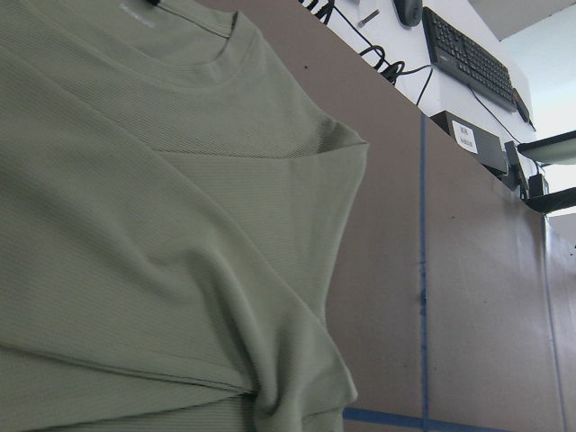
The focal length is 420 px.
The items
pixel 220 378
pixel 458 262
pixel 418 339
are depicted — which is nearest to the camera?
pixel 220 378

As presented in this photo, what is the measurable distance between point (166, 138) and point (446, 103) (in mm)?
764

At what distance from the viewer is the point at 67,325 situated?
231mm

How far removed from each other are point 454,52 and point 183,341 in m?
0.96

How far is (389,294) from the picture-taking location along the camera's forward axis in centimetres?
44.2

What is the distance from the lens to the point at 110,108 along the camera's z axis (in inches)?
11.08

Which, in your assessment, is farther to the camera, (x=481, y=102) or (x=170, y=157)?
(x=481, y=102)

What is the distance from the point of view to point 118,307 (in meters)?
0.25

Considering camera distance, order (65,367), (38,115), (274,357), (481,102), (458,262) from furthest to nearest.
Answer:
(481,102) → (458,262) → (274,357) → (38,115) → (65,367)

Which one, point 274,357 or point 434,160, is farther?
point 434,160

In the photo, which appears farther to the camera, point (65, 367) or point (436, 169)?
point (436, 169)

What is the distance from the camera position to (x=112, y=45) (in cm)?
29.3

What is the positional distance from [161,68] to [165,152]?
0.07 m

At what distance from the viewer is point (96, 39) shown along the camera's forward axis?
0.29 m

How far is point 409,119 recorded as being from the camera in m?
0.56

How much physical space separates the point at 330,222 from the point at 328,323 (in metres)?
0.09

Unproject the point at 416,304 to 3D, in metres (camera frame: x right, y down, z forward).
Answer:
(0.144, 0.097, 0.471)

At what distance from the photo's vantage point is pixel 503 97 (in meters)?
1.13

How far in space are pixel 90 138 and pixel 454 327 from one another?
1.488 ft

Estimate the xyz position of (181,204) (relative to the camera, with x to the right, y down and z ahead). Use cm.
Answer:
(-7.7, -1.0, 30.0)

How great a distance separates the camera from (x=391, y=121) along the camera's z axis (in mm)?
529

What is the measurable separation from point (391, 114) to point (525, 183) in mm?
644

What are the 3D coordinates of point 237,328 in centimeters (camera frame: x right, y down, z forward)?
(-3.7, 7.8, 29.9)
